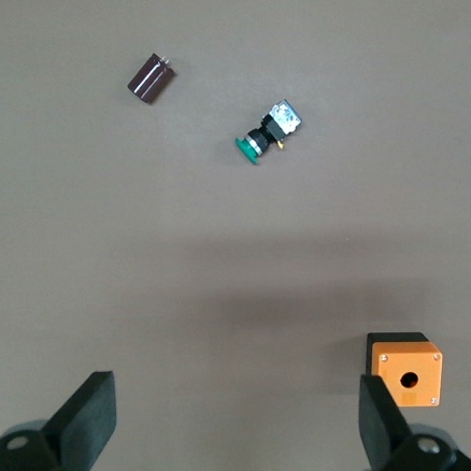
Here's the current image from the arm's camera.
sideways move to the orange box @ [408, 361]: Right: 0.183 meters.
TCP approach distance the orange box: 0.324 meters.
